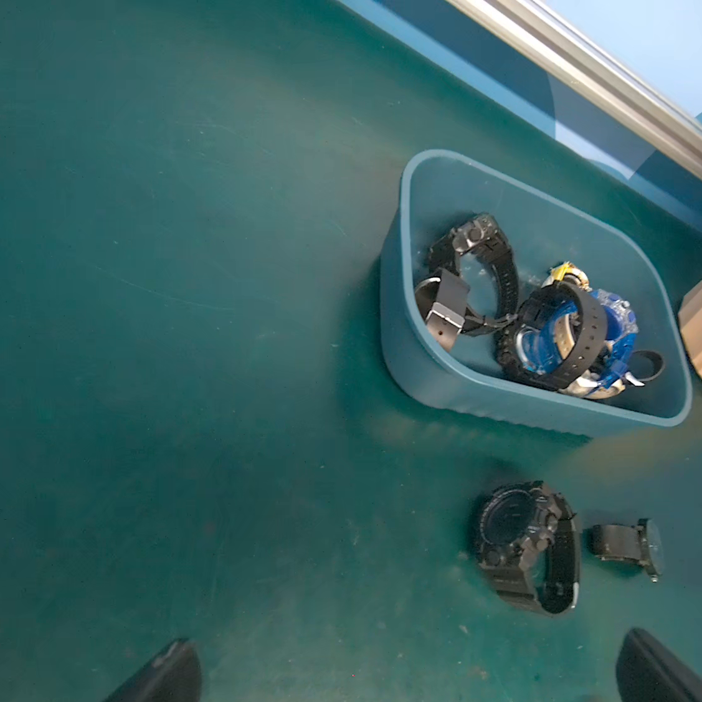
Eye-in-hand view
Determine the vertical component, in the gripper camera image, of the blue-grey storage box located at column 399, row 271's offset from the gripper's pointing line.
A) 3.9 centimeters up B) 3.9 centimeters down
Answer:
A
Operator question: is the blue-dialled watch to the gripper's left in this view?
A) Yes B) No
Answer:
B
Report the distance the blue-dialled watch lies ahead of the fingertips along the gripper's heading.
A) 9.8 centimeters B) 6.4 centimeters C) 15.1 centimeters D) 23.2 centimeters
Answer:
C
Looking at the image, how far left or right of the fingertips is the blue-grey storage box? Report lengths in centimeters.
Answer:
0.5 centimeters to the left
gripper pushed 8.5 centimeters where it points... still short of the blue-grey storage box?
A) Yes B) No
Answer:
A
